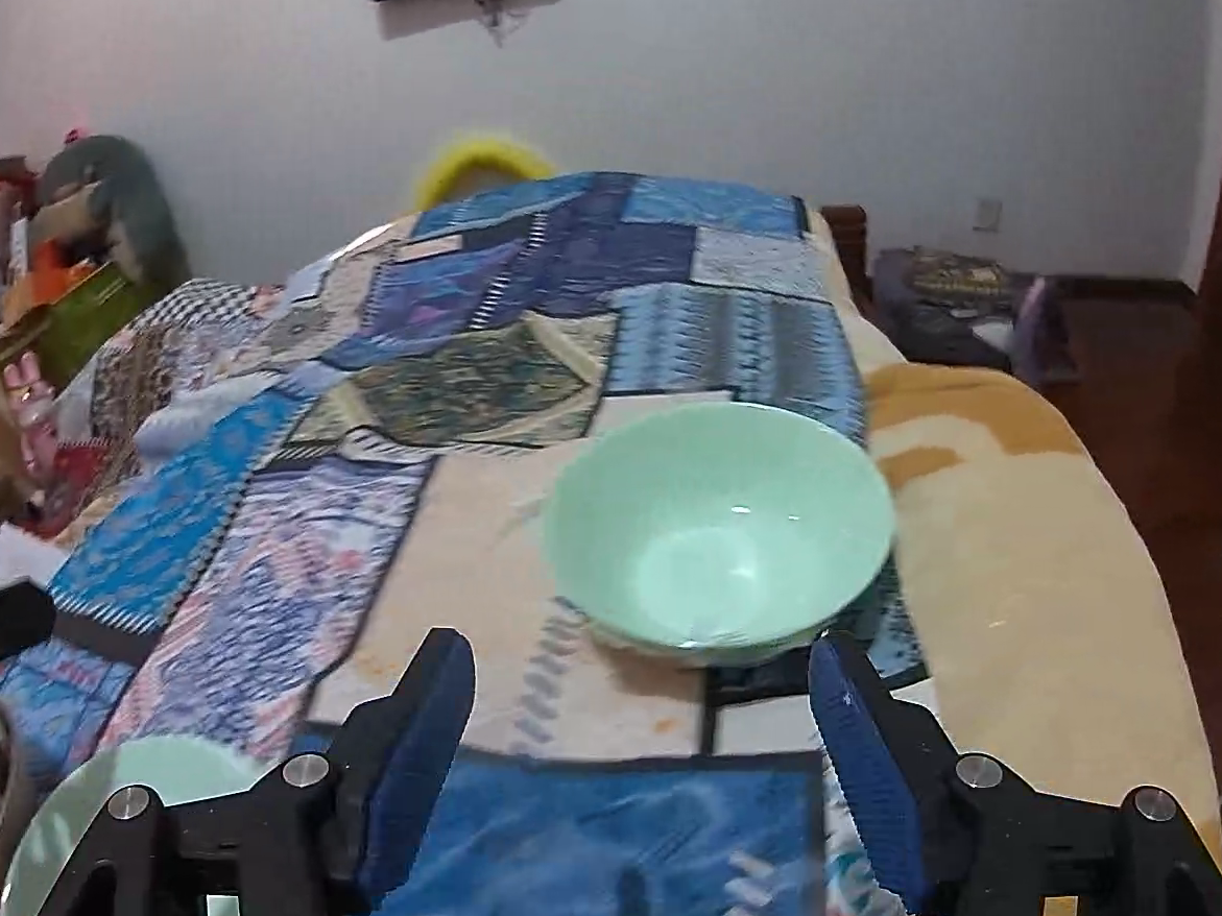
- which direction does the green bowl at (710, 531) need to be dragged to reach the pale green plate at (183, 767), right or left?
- left
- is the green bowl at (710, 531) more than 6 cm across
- yes
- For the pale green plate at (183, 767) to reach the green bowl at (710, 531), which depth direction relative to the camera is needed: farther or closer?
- farther
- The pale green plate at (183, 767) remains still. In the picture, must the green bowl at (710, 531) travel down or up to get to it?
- down
